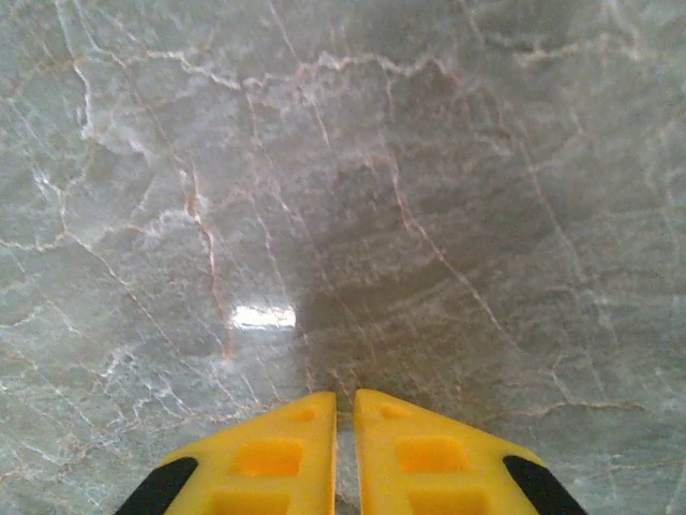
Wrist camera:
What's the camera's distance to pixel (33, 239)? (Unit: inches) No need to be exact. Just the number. 4
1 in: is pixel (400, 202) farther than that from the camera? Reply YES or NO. YES
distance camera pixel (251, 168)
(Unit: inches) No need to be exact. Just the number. 3
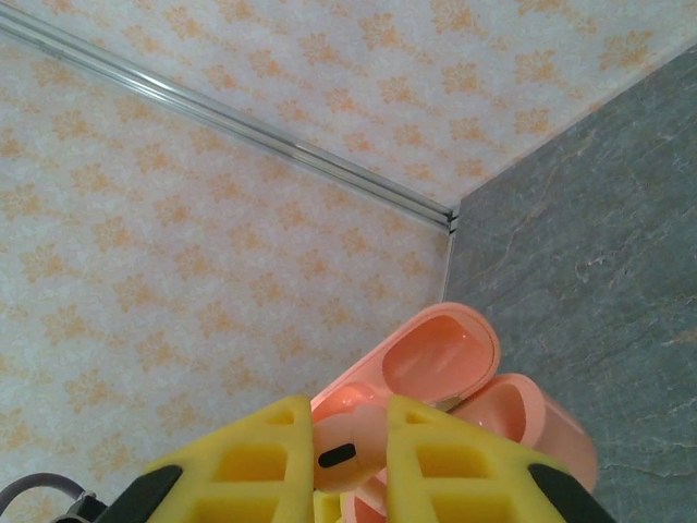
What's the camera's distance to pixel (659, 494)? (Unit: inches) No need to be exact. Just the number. 13
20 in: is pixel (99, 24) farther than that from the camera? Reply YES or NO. YES
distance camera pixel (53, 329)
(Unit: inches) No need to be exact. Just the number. 23
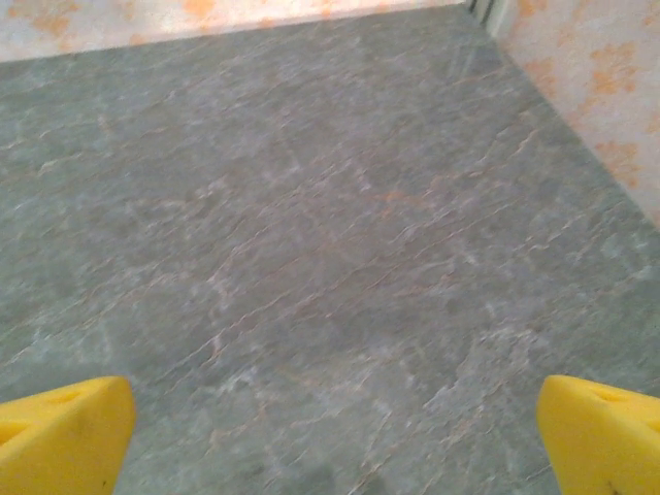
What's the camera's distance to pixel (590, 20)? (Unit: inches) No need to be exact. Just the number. 16
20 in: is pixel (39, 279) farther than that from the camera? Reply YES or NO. NO
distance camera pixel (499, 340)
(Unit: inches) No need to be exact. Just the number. 11
